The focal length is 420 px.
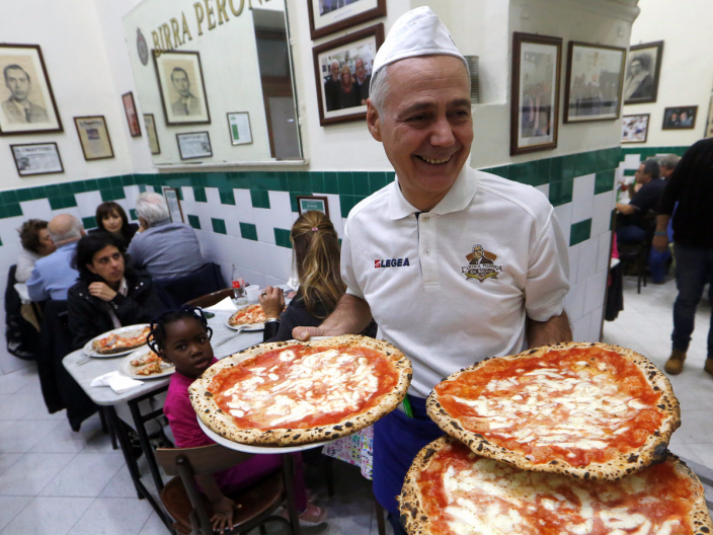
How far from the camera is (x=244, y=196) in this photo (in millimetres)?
3114

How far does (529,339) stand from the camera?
1267mm

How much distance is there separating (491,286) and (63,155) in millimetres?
4632

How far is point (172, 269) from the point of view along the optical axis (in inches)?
133

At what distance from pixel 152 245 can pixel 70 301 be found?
897 mm

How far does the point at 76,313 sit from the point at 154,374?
987mm

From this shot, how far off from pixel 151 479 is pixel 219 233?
6.16 feet

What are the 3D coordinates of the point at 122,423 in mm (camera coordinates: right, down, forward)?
(-1303, 864, 2318)

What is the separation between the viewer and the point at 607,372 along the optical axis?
1043mm

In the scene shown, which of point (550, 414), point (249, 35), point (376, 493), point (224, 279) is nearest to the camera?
point (550, 414)

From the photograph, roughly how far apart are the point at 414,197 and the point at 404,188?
0.13ft

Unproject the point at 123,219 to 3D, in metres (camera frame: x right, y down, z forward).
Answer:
(-2.26, -0.47, 4.04)

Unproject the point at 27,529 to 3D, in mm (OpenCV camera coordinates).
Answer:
(-1786, 1423, 2267)

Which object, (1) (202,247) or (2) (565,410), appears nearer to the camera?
(2) (565,410)

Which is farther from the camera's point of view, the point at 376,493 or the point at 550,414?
the point at 376,493

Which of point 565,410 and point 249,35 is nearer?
point 565,410

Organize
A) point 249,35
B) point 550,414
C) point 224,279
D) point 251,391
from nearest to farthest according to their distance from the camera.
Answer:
point 550,414, point 251,391, point 249,35, point 224,279

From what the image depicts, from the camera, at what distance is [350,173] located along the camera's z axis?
2211mm

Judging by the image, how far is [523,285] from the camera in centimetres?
115

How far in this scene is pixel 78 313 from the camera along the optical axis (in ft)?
8.25

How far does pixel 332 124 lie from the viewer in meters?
2.22

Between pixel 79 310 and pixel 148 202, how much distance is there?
4.03 ft

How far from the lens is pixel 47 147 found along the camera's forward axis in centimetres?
406
